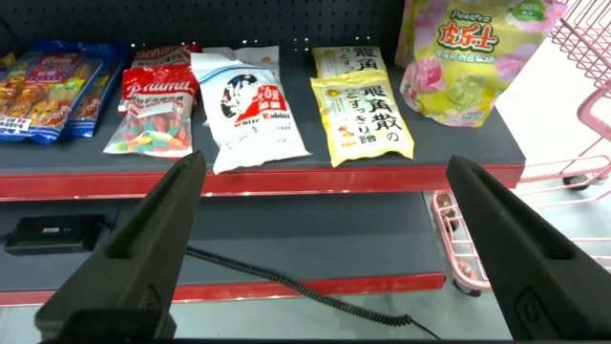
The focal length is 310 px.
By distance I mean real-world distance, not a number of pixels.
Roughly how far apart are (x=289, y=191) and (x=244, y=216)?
1.260 feet

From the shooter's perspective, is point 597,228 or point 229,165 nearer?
point 229,165

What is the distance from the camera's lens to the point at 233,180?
1.394 feet

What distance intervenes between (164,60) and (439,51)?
440 mm

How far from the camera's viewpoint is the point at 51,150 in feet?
1.472

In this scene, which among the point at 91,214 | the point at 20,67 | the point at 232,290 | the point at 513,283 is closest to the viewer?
the point at 513,283

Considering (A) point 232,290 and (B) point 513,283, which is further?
(A) point 232,290

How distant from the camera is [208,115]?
448mm

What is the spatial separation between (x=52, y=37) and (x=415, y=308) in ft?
3.021

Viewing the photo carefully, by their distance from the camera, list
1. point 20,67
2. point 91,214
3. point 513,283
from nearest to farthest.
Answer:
1. point 513,283
2. point 20,67
3. point 91,214

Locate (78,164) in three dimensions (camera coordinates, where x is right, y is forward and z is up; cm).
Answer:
(-30.9, 43.2, 1.8)

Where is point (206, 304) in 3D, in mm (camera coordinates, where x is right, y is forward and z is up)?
(-224, 728, -290)

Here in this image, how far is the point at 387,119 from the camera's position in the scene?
0.454m

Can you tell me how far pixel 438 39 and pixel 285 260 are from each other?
1.729 feet

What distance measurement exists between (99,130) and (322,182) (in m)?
0.344

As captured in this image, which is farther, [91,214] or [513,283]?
[91,214]

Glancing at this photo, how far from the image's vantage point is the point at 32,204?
850 millimetres

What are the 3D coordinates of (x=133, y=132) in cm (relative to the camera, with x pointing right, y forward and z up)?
(-23.9, 44.2, 6.4)

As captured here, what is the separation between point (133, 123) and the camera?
1.472 feet

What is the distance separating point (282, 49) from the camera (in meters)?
0.586

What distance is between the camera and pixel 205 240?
2.480 ft

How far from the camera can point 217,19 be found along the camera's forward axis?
542 mm

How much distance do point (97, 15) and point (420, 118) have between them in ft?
1.837
